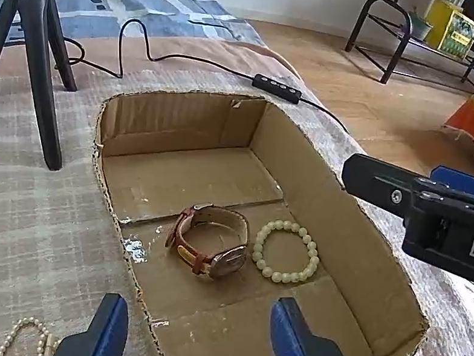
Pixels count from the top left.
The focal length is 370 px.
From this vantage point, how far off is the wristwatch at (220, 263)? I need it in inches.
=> Approx. 9.9 in
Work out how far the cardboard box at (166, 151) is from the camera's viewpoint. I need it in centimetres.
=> Approx. 34.5 cm
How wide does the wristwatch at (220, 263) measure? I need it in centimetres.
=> Approx. 5.7 cm
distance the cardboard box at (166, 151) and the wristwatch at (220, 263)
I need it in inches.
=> Approx. 5.4 in
